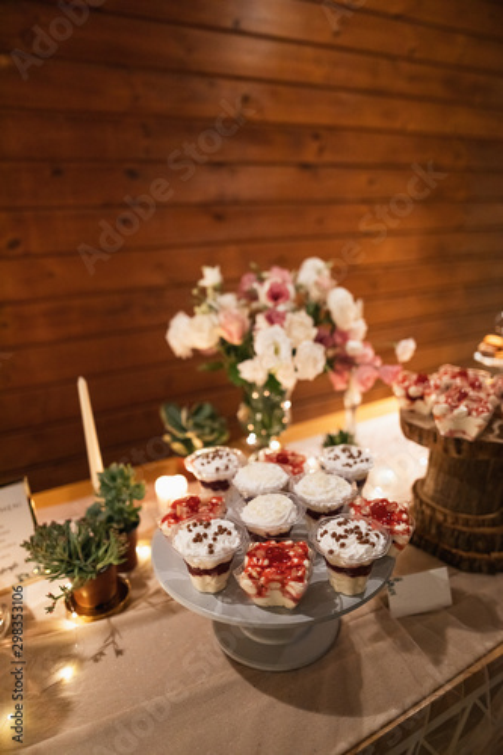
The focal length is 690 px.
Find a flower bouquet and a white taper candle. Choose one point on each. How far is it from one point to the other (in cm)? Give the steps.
Flower bouquet: pixel (281, 338), depth ≈ 104.2 cm
White taper candle: pixel (89, 434), depth ≈ 109.6 cm
Difference in the image plane ≈ 33.6 cm
Depth difference = 109.6 - 104.2 = 5.4 cm
Total distance = √(difference in the image plane² + depth difference²) = √(33.6² + 5.4²) = 34.0 cm
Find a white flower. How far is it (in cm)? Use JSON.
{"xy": [180, 335], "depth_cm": 112.0}
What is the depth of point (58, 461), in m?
1.488
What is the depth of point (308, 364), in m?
1.060
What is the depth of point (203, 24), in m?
1.389
